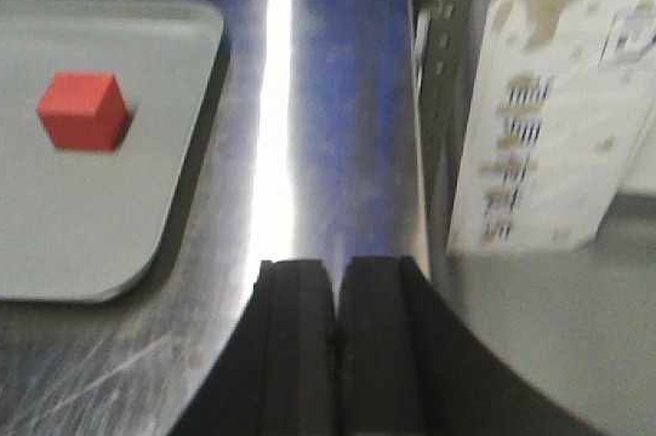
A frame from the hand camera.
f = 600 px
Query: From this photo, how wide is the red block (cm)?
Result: Roughly 5.1 centimetres
